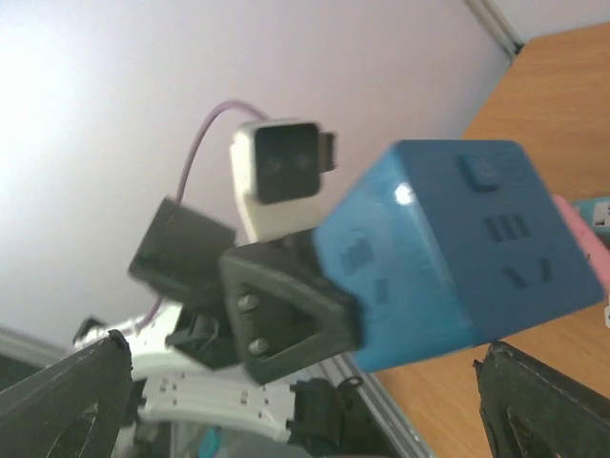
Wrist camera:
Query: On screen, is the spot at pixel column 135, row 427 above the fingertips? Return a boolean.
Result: False.
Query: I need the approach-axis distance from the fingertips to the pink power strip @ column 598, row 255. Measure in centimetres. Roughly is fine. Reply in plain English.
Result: The remaining forward travel before the fingers are even with the pink power strip @ column 598, row 255 is 27 centimetres.
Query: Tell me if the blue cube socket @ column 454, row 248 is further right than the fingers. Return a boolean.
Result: true
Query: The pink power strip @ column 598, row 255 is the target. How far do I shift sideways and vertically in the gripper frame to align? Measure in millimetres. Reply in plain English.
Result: To line the gripper up with the pink power strip @ column 598, row 255 in its own frame, it should move 304 millimetres to the right and 123 millimetres down.
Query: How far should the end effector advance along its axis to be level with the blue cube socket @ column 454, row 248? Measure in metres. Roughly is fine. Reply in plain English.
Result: Counting only the direction the gripper points, the blue cube socket @ column 454, row 248 is ahead of the jaw tips by 0.01 metres.
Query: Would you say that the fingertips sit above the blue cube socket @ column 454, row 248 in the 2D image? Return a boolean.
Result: False.
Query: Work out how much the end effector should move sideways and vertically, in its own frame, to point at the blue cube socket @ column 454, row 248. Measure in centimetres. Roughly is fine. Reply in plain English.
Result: Aligning the claw with the blue cube socket @ column 454, row 248 in the end effector's frame takes 4 centimetres to the right and 3 centimetres up.
